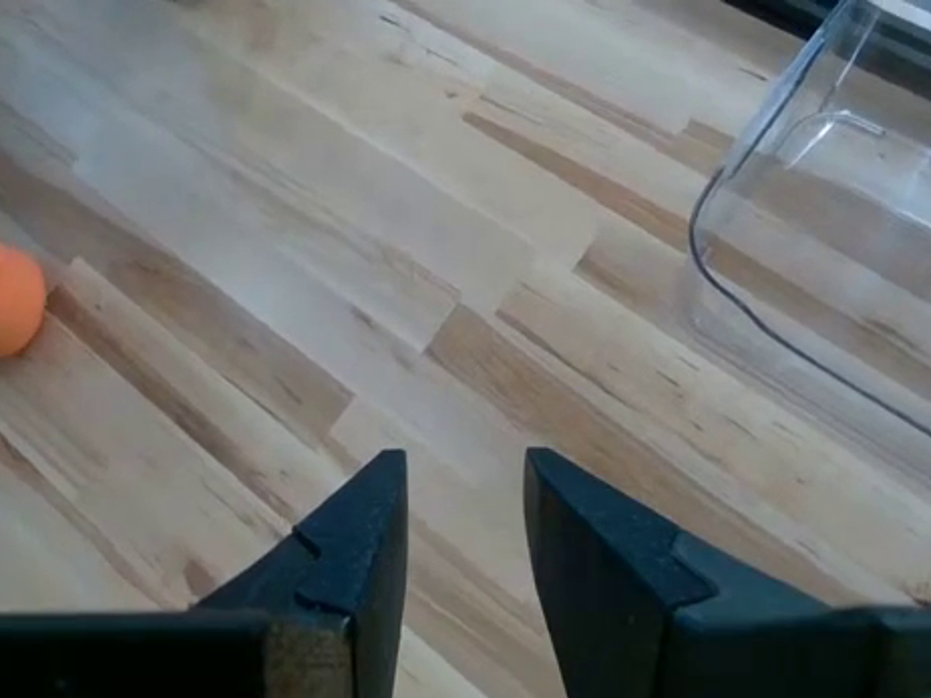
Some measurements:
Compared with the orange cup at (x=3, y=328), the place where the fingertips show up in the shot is lower.
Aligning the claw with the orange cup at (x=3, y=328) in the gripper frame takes 11.1 in to the left and 2.9 in down.
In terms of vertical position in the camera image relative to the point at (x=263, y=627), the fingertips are further up.
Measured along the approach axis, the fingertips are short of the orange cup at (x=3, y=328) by 12.4 in.
